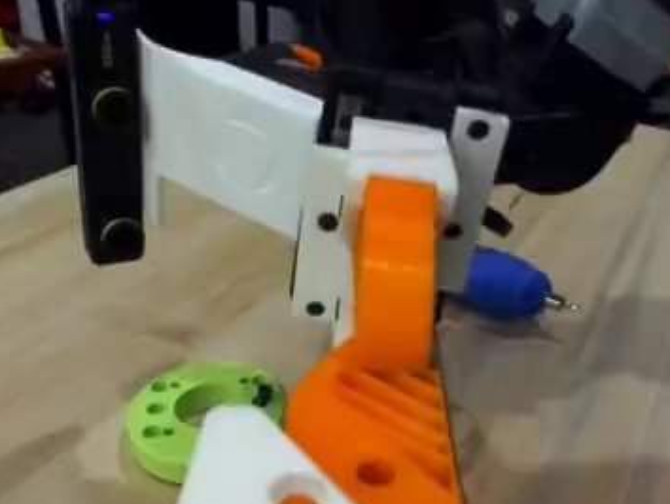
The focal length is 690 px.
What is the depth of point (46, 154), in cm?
302.0
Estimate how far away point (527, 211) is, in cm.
67.8
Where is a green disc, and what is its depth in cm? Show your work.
Pixel: (171, 404)
Edge pixels: (133, 450), (268, 373)
Span in the image = √((268 - 133)² + (450 - 373)²) = 155 px
Actual span ≈ 8.9 cm
Distance = focal length × actual span / span in the image = 690 × 8.9 / 155 = 39.6 cm
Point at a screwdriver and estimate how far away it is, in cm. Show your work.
Pixel: (508, 292)
Edge pixels: (510, 319), (532, 265)
Span in the image = √((532 - 510)² + (319 - 265)²) = 58 px
Actual span ≈ 4.2 cm
Distance = focal length × actual span / span in the image = 690 × 4.2 / 58 = 50.0 cm
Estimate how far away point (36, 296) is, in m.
0.511
